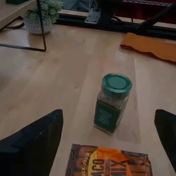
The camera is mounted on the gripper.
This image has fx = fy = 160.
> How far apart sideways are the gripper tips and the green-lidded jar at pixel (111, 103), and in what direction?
Best guess: 1.4 centimetres right.
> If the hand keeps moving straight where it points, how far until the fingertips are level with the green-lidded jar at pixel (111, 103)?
Still 12.0 centimetres.
